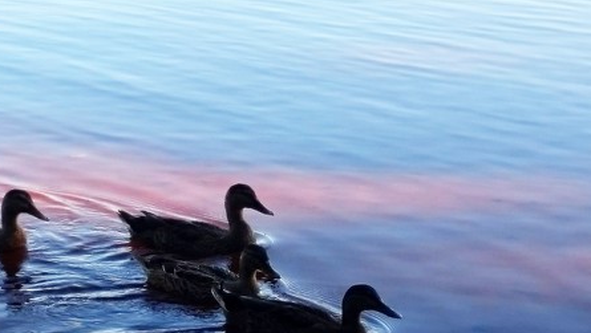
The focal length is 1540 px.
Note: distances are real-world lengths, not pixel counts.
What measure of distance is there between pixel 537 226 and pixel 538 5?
39.0ft

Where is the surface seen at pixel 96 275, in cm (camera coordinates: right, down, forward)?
(-158, 86, 1214)

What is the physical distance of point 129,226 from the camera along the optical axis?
13.0m

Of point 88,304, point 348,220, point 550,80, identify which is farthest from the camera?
point 550,80

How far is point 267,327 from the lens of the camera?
10673mm

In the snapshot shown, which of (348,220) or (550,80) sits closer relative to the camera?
(348,220)

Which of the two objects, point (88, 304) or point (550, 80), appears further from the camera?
point (550, 80)

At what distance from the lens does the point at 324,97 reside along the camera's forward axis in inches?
718

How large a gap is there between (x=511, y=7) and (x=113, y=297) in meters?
14.3

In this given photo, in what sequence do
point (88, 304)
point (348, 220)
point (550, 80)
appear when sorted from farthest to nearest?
point (550, 80), point (348, 220), point (88, 304)

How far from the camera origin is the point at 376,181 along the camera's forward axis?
48.7 feet

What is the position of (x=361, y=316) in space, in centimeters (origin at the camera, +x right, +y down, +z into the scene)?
(49, 110, 1128)

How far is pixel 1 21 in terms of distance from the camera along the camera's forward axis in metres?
22.4

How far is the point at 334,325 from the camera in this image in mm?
10716

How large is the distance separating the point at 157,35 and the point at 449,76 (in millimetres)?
4453

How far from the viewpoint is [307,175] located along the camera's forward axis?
1501 centimetres

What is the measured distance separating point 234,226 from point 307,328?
240 centimetres

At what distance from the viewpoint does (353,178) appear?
14908mm

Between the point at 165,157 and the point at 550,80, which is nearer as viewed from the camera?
the point at 165,157

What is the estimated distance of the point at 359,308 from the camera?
35.0ft

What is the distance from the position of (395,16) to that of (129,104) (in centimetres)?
673

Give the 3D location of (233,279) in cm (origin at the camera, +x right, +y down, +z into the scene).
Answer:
(-48, 86, 1169)

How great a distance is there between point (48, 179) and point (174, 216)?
188cm
